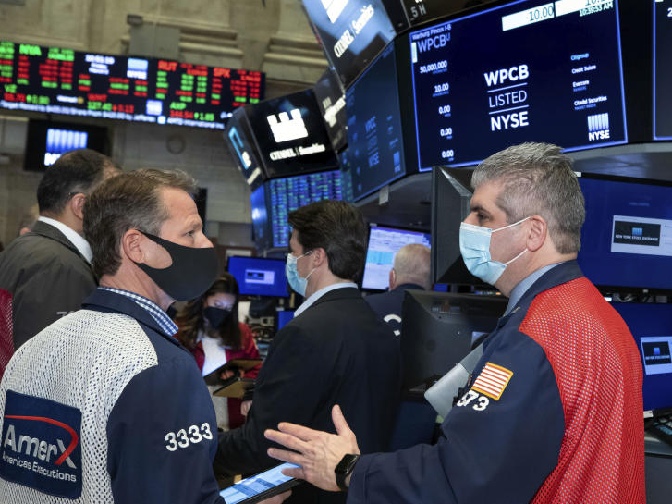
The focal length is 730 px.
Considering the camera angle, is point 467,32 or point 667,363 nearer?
point 667,363

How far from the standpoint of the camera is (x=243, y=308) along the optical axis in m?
8.09

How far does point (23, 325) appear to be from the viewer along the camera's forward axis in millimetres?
2255

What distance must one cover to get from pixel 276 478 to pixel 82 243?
1.21m

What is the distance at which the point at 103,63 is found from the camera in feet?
35.6

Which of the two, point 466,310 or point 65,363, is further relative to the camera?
point 466,310

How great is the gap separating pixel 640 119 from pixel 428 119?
1235mm

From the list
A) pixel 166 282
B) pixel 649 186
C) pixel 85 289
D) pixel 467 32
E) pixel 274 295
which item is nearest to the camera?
pixel 166 282

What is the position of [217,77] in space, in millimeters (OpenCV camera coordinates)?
(-1788, -2638, 11142)

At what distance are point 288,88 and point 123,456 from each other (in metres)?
11.6

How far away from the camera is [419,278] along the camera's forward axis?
4109mm

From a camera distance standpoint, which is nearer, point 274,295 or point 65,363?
point 65,363

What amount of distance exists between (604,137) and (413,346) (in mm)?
1370

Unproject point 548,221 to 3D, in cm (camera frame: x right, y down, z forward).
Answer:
(48, -7, 165)

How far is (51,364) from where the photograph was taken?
1405 mm

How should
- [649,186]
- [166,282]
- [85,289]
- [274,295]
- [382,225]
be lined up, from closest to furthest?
1. [166,282]
2. [85,289]
3. [649,186]
4. [382,225]
5. [274,295]

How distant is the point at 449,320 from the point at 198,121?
911 cm

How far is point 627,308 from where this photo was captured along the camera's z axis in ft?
9.04

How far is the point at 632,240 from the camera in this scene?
9.02ft

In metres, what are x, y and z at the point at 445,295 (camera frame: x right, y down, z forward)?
(0.40, 0.16, 2.70)

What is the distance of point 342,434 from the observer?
5.47 feet

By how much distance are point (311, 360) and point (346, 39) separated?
327cm

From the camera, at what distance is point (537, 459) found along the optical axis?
1.37m
